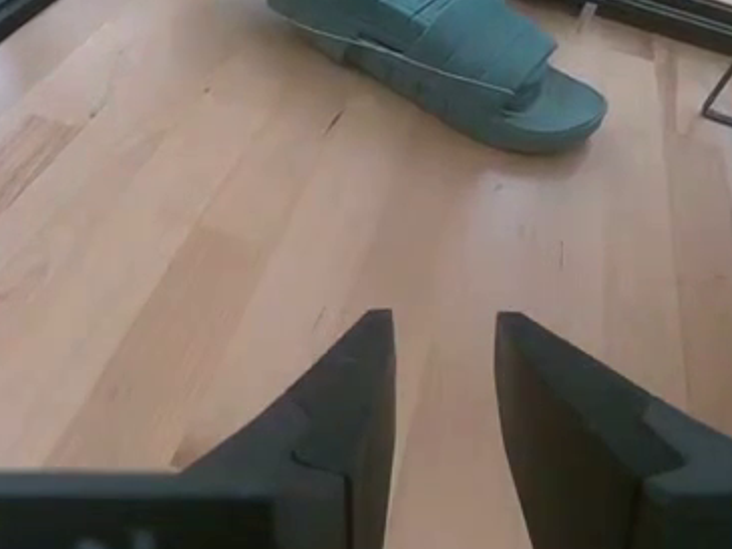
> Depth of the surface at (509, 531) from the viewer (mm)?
Around 289 millimeters.
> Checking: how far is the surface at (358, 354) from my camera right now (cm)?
Somewhere near 8.8 centimeters.
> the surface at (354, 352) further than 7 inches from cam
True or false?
false
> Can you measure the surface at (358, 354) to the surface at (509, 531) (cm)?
I'd say 23.4 centimeters.
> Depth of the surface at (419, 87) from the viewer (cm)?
It's 46.0 centimeters away.
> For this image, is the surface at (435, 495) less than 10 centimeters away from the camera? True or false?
false
